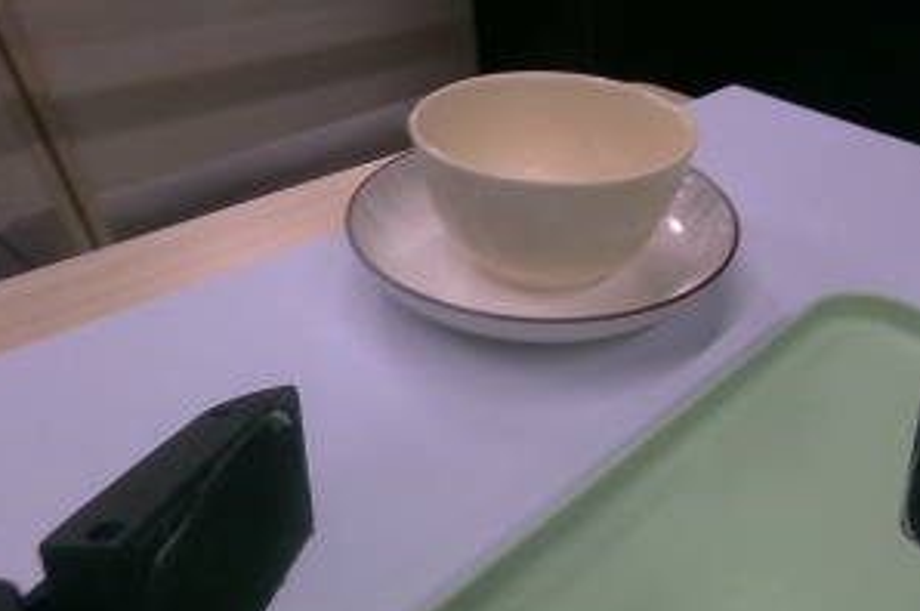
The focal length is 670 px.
Q1. Any idea how wide the bowl is?
A1. 3.9 inches

